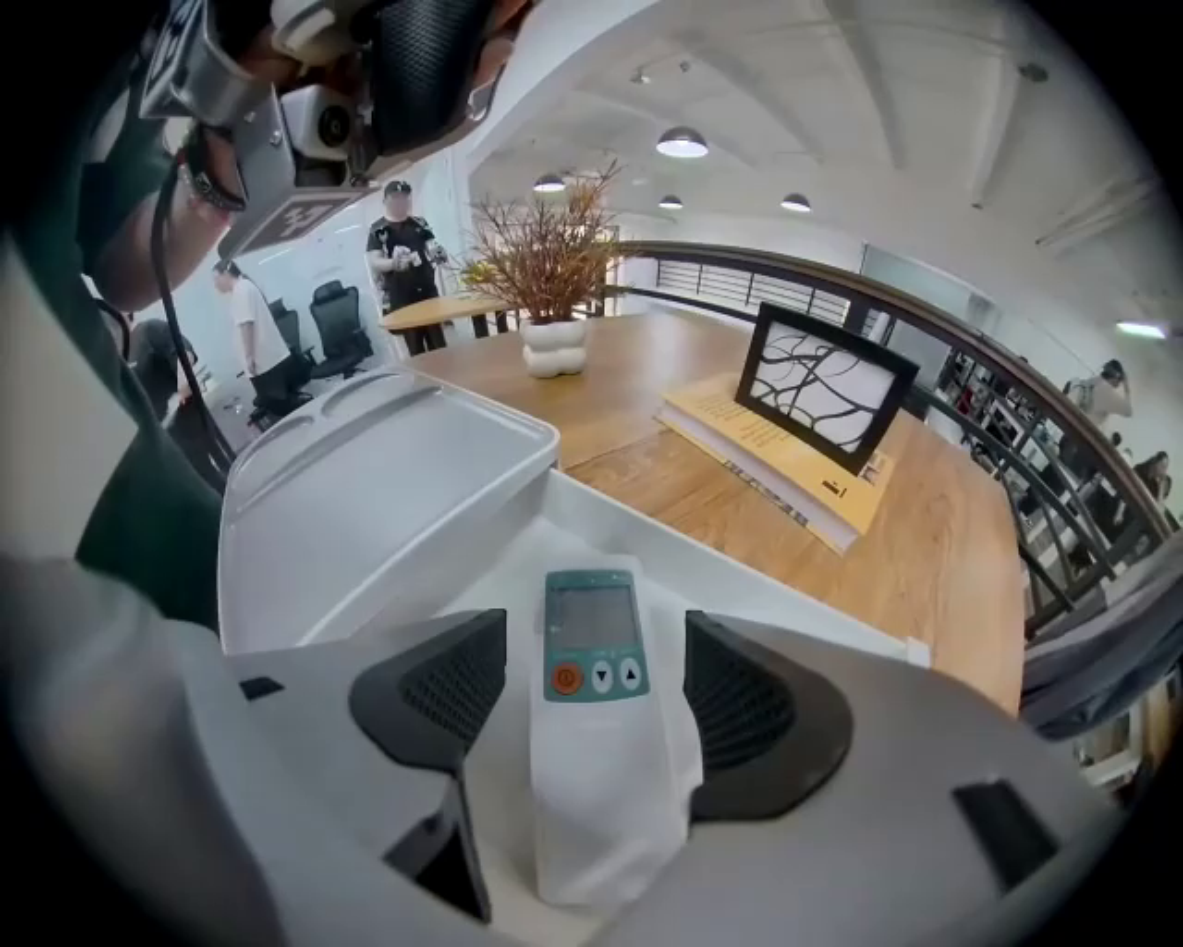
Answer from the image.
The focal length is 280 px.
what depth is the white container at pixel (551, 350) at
37 cm.
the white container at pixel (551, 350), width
9 cm.
